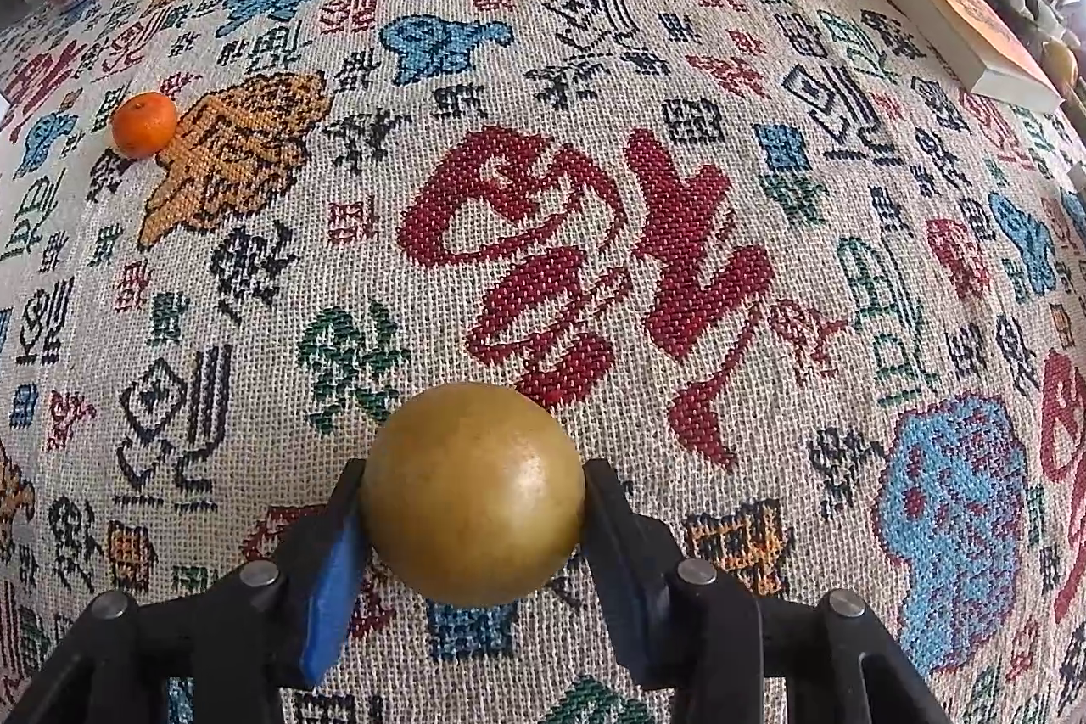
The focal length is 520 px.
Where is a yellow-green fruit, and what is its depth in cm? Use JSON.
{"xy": [473, 481], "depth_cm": 9.3}
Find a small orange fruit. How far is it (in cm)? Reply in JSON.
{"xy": [143, 121], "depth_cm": 18.5}
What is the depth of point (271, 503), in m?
0.14
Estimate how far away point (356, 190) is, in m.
0.18
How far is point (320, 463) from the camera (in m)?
0.14
